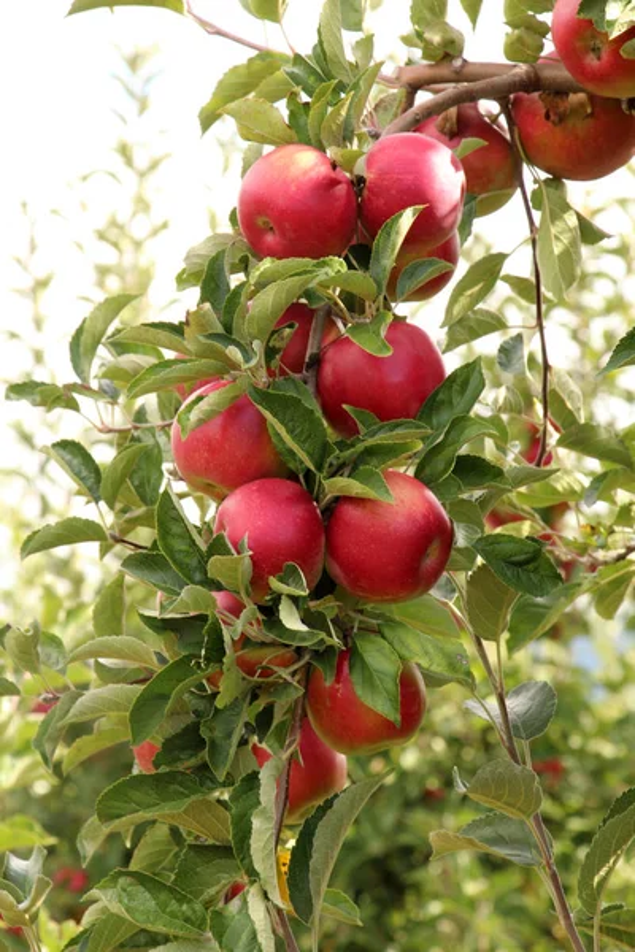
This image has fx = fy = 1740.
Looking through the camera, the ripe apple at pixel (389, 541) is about 97.2 cm away.
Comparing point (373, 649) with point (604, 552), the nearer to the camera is point (373, 649).
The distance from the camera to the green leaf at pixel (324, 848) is 99.6 cm.
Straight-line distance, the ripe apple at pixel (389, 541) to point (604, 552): 44.2 cm.
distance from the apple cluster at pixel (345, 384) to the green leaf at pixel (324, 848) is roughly 27.1 cm
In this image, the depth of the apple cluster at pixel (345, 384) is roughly 103.2 cm.
